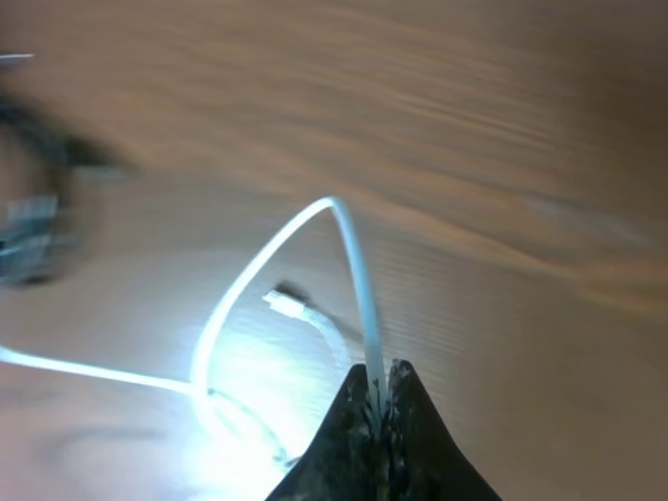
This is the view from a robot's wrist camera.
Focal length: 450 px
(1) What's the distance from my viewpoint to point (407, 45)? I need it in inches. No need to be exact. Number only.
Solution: 11
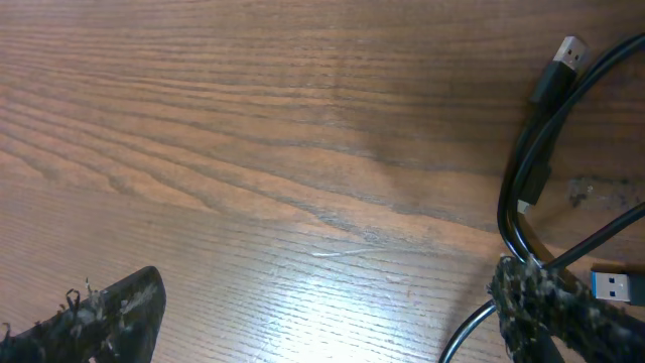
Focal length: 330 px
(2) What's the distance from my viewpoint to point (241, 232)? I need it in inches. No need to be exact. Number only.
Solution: 9
